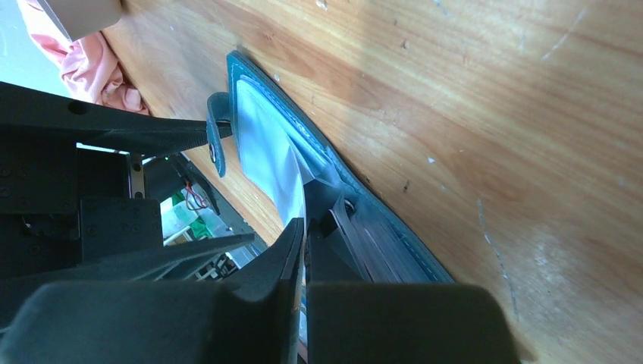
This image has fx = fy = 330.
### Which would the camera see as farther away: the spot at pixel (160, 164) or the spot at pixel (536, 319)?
the spot at pixel (160, 164)

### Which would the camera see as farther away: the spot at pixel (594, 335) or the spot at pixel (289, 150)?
the spot at pixel (289, 150)

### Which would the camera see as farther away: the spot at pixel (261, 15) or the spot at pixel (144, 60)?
the spot at pixel (144, 60)

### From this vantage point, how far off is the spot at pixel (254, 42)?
about 4.9 inches

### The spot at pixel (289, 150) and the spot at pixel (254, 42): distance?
about 1.7 inches

